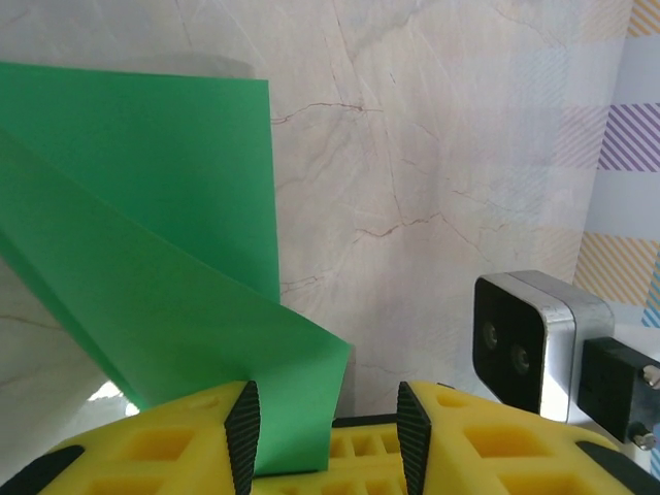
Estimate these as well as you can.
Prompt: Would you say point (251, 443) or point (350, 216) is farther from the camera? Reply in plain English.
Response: Between point (350, 216) and point (251, 443), the one that lies farther from the camera is point (350, 216).

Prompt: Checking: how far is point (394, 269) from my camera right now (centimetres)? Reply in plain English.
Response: Looking through the camera, point (394, 269) is about 18.3 cm away.

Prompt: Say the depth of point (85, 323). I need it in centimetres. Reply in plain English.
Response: The camera's distance to point (85, 323) comes out to 8.9 cm.

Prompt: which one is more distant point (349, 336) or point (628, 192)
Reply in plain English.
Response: In this photo, of point (349, 336) and point (628, 192), the more distant one is point (628, 192).

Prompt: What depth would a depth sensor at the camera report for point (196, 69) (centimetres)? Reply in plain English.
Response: The camera depth at point (196, 69) is 9.8 cm.

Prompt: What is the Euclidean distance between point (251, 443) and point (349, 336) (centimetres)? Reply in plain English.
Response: The real-world distance between point (251, 443) and point (349, 336) is approximately 8.4 cm.

